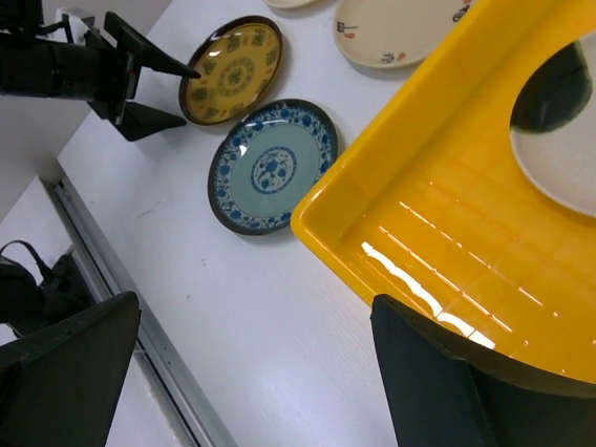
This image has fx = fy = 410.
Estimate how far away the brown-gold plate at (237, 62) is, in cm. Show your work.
Actual size ≈ 15.2 cm
Edge pixels: (185, 116), (276, 25)
Apparent size = sqrt((276 - 185)^2 + (116 - 25)^2) = 129 px
Depth = focal length * actual size / apparent size = 410 * 15.2 / 129 = 48.3 cm
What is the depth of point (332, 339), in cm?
34.5
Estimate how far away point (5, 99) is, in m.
0.589
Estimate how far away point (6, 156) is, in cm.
63.5
